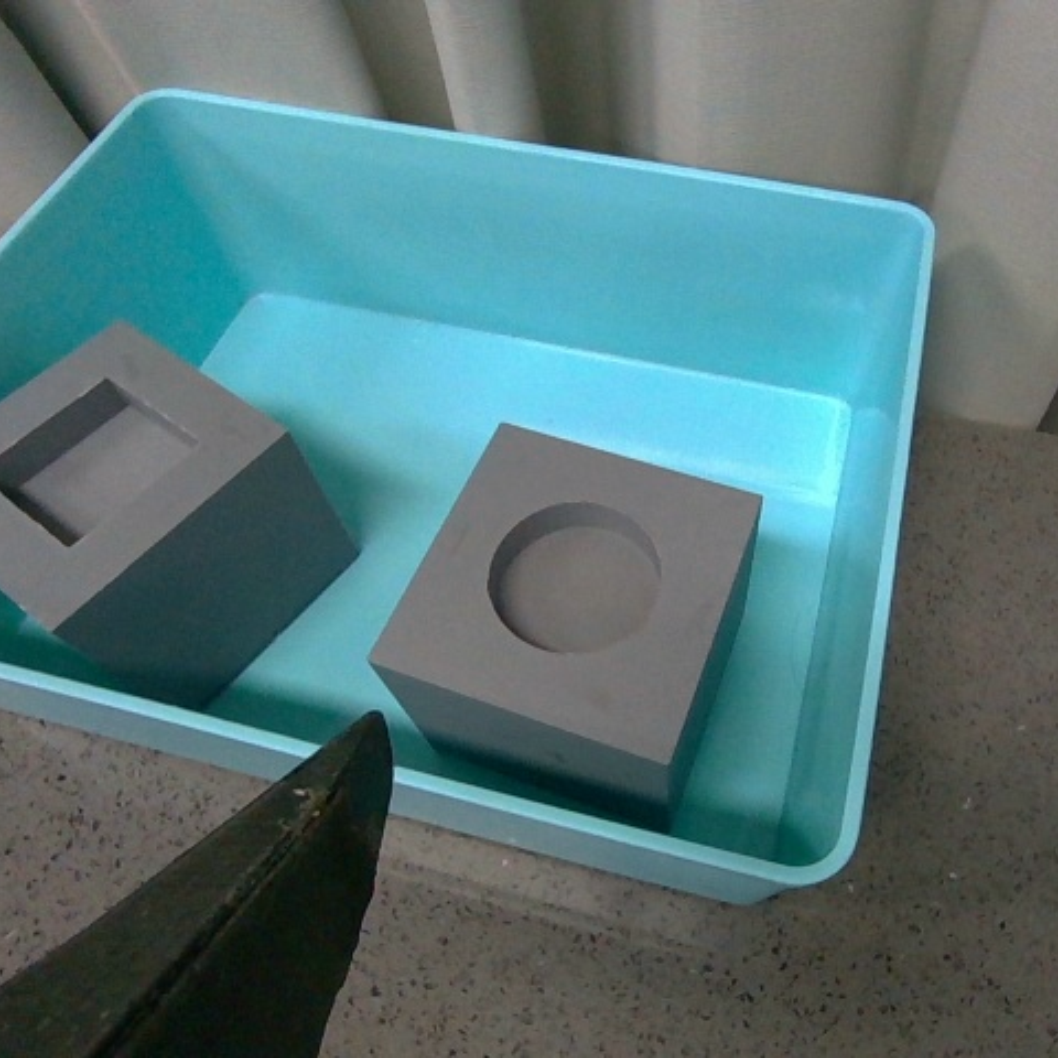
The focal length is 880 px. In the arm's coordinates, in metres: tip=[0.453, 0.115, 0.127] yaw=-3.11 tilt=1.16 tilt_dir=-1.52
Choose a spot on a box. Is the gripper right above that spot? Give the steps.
Box: pixel (155, 519)
Where the gripper would land: (703, 1014)
Offset right in the picture: about -0.167 m
Offset up in the picture: about 0.120 m
Picture right, in the arm's axes = (cos(yaw), sin(yaw)) = (cos(-3.11), sin(-3.11)) = (-1.000, -0.032)
Picture up, in the arm's axes = (-sin(yaw), cos(yaw)) = (0.032, -1.000)
Move = offset right * picture right + offset up * picture up = -0.167 * (-1.000, -0.032) + 0.120 * (0.032, -1.000) = (0.171, -0.115) m
New position = tip + move = (0.453, 0.115) + (0.171, -0.115) = (0.624, 0.000) m
Distance to move = sqrt(0.171^2 + (-0.115)^2) = 0.206 m
Lined up (within 0.02 m)? 0.206 >= 0.02, so no
